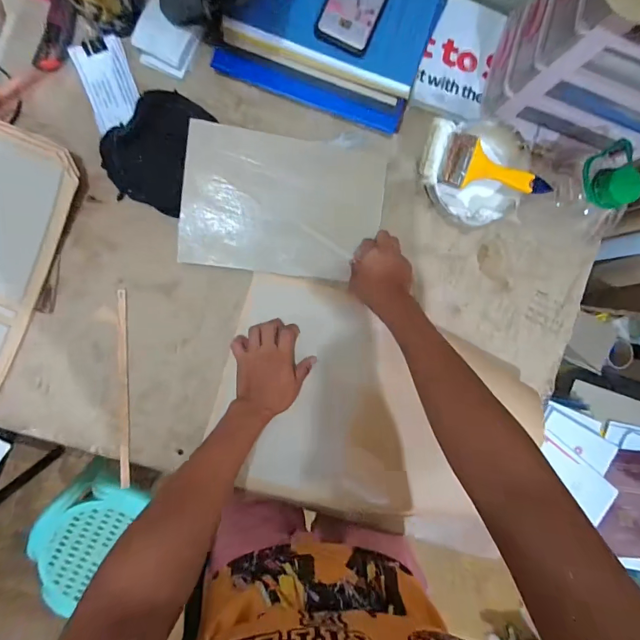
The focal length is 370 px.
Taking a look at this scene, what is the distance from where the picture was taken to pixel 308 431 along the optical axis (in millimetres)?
611

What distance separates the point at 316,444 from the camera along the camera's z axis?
61.1cm

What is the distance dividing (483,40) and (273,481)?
0.78 metres

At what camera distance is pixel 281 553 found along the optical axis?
0.57 metres

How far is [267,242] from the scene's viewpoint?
0.56 metres

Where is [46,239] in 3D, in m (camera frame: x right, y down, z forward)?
(-0.384, -0.117, 0.527)

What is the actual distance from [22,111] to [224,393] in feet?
1.63

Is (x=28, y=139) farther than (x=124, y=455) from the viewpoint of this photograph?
No

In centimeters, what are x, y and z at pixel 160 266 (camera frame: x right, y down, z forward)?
(-23.6, -8.3, 55.6)

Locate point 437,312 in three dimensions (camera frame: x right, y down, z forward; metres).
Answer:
(0.191, -0.015, 0.599)

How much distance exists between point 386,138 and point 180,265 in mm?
369

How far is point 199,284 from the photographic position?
0.56m

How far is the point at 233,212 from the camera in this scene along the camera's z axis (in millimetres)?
545

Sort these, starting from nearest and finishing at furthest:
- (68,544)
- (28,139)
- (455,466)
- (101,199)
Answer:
(455,466) → (28,139) → (101,199) → (68,544)

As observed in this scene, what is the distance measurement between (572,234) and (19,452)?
4.978 ft

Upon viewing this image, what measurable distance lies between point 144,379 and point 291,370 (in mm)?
227

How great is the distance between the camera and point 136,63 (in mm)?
523

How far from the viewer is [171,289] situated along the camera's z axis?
0.57m

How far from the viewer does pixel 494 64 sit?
56.3 centimetres

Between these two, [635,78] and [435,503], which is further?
[435,503]

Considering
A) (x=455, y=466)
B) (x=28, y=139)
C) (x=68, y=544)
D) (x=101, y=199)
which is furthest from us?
(x=68, y=544)

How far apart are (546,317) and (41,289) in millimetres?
783

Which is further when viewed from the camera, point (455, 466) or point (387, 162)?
point (387, 162)
